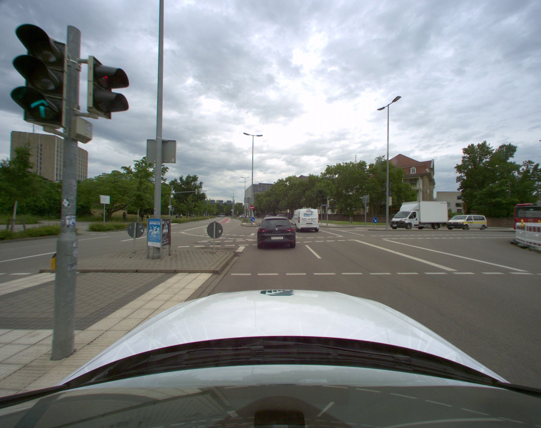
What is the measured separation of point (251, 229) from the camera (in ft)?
71.0

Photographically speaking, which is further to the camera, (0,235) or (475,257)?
(0,235)

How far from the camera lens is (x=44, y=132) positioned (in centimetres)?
195

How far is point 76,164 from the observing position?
2.24 meters

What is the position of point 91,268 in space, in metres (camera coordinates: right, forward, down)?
(-4.99, 5.52, 1.49)

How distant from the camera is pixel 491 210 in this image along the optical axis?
158 feet

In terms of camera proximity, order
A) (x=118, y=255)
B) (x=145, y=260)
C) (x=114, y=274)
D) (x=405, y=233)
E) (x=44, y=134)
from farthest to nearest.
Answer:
(x=405, y=233), (x=118, y=255), (x=145, y=260), (x=114, y=274), (x=44, y=134)

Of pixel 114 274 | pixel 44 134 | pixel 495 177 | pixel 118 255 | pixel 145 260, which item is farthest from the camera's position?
pixel 495 177

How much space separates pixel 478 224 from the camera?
2502 cm

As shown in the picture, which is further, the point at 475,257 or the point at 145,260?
the point at 475,257

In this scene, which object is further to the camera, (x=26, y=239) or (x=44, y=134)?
(x=26, y=239)

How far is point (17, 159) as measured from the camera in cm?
1244

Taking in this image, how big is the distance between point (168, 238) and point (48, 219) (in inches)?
1469

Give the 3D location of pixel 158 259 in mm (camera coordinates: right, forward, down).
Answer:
(-3667, 6408, 1442)

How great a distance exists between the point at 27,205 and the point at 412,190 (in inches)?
3015

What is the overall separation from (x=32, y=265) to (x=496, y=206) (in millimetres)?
74710

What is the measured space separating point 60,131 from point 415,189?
2966 inches

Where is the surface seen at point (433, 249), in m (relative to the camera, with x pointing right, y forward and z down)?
(7.14, 9.08, 1.62)

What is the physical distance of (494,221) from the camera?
48.6 metres

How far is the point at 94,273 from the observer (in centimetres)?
522

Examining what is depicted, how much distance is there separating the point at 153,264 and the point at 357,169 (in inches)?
2478

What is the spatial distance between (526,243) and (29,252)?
23449 millimetres

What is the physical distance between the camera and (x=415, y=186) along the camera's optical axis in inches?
2439
